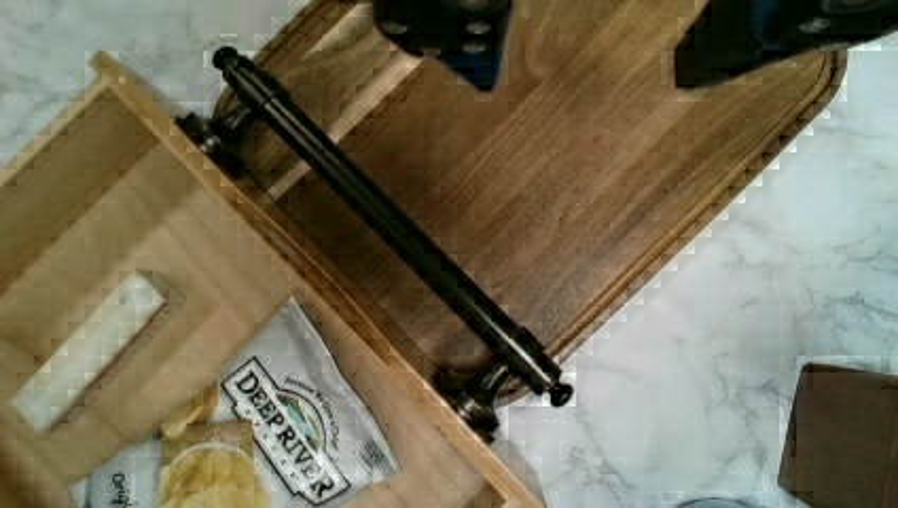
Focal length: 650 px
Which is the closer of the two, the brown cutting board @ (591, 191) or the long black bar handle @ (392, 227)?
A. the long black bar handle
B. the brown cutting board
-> A
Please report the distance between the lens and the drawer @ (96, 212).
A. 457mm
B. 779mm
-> A
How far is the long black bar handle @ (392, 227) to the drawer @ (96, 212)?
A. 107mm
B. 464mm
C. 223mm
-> C
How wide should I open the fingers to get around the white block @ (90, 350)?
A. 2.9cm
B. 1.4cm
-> A
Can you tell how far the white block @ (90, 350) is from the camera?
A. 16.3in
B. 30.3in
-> A
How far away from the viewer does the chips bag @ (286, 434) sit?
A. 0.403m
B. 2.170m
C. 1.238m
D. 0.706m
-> A
